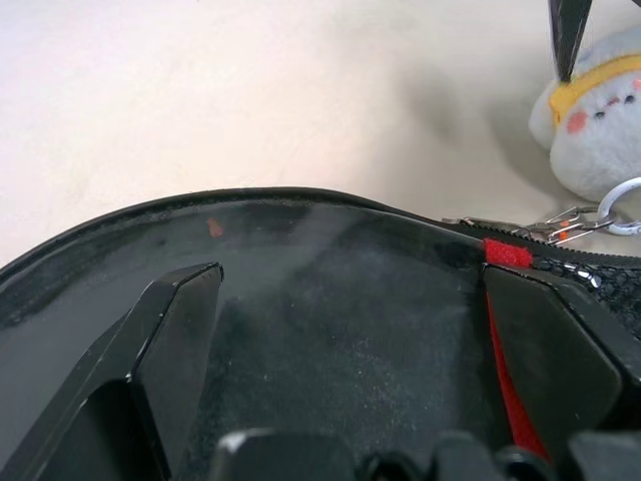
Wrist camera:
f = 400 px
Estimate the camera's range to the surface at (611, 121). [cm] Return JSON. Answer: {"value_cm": 12}
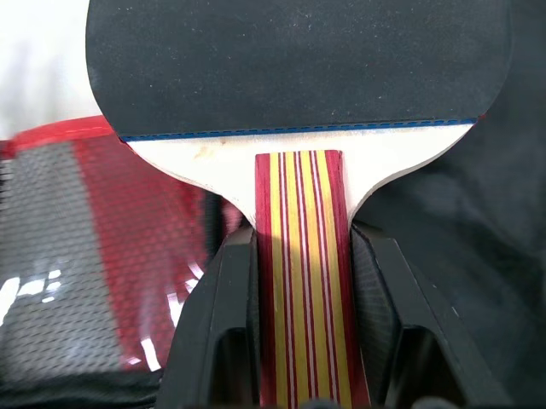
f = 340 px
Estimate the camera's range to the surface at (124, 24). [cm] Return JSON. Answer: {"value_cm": 11}
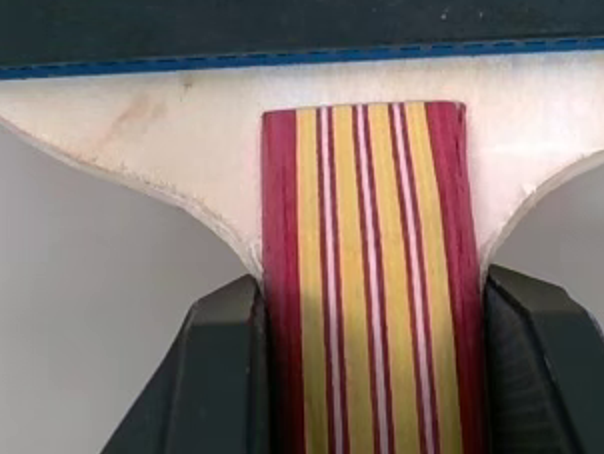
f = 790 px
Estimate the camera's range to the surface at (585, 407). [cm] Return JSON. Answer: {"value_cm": 7}
